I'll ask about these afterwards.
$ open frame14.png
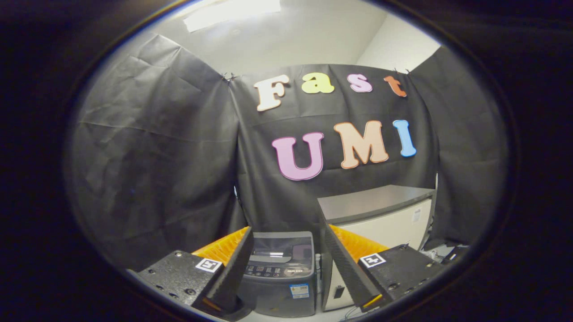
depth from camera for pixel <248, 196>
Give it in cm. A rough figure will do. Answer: 76 cm
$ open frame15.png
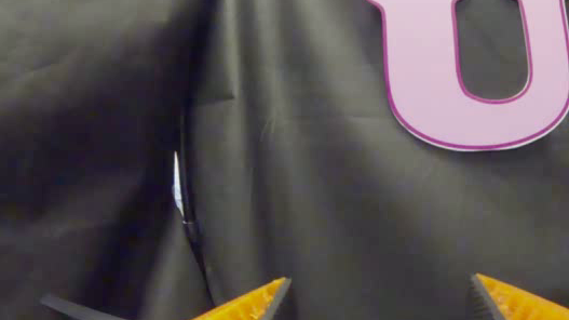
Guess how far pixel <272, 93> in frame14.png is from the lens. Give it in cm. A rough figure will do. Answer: 81 cm
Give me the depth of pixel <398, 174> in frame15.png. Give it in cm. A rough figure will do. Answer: 38 cm
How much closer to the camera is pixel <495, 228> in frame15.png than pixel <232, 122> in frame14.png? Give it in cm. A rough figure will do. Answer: 45 cm
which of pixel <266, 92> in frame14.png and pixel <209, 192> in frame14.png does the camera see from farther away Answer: pixel <266, 92> in frame14.png
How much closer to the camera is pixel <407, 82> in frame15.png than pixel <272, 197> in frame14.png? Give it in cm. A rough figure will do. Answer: 38 cm
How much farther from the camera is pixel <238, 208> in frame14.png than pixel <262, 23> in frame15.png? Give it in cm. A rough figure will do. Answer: 33 cm
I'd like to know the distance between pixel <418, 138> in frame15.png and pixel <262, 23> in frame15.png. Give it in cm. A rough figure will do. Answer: 26 cm
